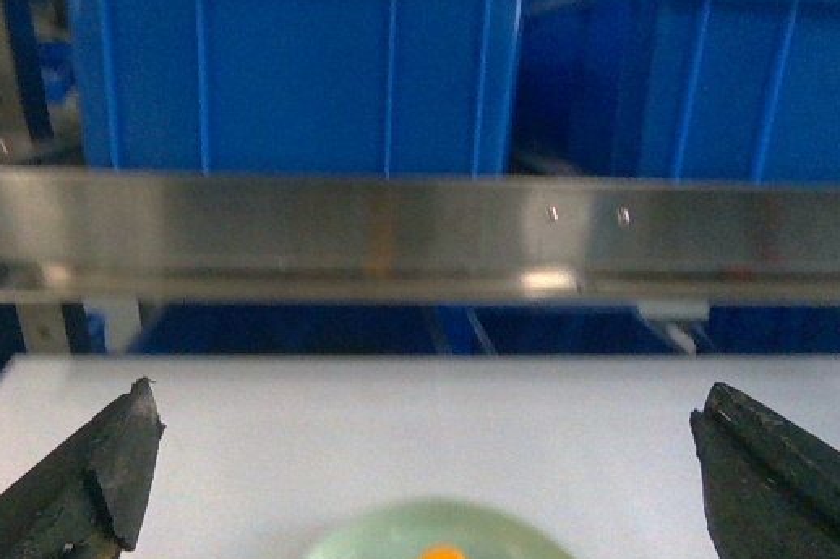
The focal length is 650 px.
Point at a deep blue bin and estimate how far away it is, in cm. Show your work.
Position in the image: (258, 57)
Edge pixels: (76, 53), (516, 65)
Size in the image = √((516 - 76)² + (65 - 53)²) = 440 px
Physical size ≈ 30.7 cm
Distance from the camera = focal length · physical size / size in the image = 650 · 30.7 / 440 = 45.4 cm
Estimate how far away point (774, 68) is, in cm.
47.9
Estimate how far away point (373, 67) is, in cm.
45.3
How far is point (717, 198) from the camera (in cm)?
50.3
